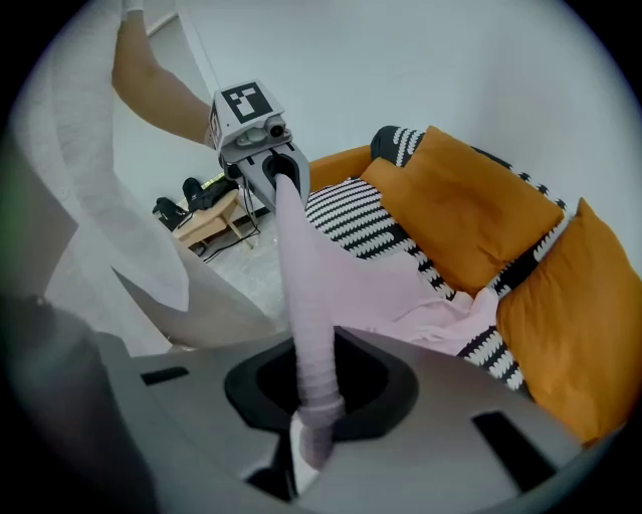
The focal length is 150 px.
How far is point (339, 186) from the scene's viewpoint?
0.890 meters

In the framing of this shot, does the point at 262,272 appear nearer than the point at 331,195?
No

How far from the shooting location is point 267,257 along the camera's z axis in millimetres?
1269

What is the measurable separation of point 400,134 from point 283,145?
2.597 ft

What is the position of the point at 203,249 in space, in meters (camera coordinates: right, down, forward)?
(-1.508, -0.086, 1.670)

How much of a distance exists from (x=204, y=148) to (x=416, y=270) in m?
2.119

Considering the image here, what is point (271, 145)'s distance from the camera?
0.183 m

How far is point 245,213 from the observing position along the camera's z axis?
1.641 metres

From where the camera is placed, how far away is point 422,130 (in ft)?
1.690

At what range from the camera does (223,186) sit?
1291 mm

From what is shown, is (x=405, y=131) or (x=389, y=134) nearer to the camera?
(x=405, y=131)

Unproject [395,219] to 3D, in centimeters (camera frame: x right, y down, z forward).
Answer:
(30.2, -15.2, 56.7)

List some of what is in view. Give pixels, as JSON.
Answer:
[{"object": "cloth", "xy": [307, 331]}]

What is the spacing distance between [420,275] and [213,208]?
5.224 ft

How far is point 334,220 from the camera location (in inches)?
27.09

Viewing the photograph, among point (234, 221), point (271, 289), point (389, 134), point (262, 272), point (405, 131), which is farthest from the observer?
point (234, 221)

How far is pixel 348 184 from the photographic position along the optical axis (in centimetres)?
88.1

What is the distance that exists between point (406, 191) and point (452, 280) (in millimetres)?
358
